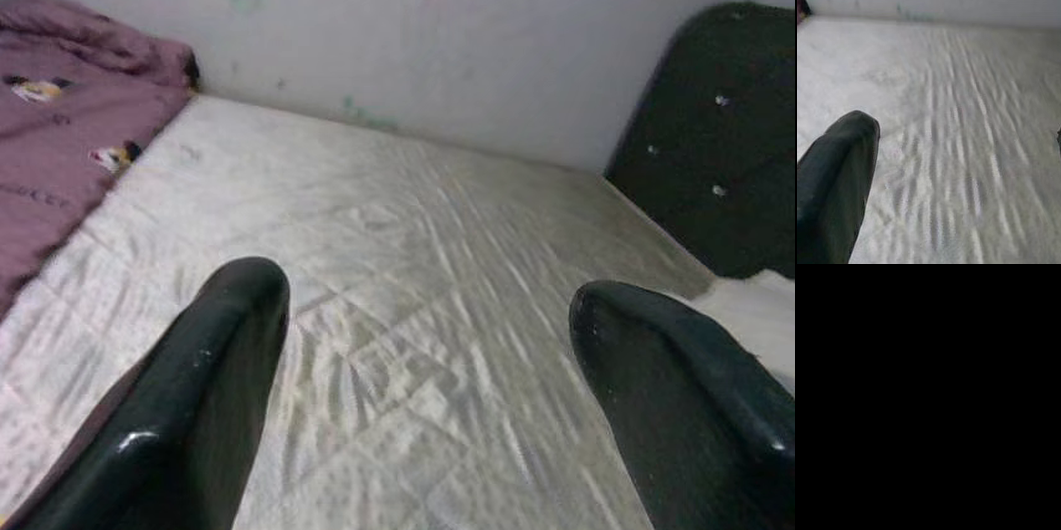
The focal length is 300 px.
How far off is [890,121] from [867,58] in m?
0.37

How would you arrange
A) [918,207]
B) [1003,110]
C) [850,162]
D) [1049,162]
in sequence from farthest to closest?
[1003,110]
[1049,162]
[918,207]
[850,162]

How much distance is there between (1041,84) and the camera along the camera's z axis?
3.133ft

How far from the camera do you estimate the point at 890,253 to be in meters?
0.49

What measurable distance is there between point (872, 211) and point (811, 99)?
41.7 cm

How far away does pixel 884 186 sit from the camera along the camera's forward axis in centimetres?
59.3

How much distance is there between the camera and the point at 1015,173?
63.8 centimetres

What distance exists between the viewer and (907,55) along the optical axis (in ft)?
3.51

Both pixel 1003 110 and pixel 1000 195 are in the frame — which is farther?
pixel 1003 110

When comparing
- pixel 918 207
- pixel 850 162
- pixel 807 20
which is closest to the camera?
pixel 850 162

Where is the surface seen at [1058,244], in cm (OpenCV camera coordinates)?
(21.7, 18.9, 51.0)

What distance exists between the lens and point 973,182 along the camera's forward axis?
611 mm

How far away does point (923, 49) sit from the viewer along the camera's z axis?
112.1cm

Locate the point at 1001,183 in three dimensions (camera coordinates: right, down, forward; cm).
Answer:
(14.6, 10.4, 61.1)

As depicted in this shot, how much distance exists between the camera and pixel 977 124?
768mm

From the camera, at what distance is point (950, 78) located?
952 mm

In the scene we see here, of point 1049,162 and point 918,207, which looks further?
point 1049,162

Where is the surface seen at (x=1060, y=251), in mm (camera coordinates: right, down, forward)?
(217, 196, 502)

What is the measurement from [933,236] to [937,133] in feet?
0.91

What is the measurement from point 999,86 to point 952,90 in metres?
0.15

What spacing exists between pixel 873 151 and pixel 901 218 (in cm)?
46.4

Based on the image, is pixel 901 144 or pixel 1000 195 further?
pixel 901 144

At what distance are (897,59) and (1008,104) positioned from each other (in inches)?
16.65
